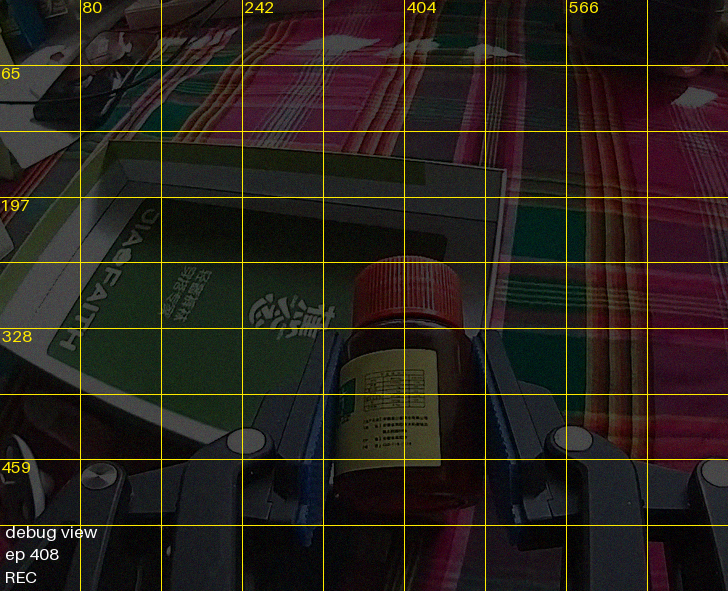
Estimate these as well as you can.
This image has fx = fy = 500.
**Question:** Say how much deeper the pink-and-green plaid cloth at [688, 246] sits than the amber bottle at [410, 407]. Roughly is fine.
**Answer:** Around 5in.

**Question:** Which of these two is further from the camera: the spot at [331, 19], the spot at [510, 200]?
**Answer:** The spot at [331, 19].

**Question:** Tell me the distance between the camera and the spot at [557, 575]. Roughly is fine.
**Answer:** Around 6in.

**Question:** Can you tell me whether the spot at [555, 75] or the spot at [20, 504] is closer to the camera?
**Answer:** The spot at [20, 504].

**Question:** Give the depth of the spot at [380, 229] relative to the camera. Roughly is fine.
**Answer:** Around 10in.

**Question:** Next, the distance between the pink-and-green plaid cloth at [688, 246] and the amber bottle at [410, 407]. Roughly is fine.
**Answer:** Around 8in.

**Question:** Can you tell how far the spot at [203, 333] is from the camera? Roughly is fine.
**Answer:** Around 9in.

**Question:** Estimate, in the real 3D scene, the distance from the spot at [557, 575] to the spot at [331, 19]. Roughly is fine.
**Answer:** Around 18in.

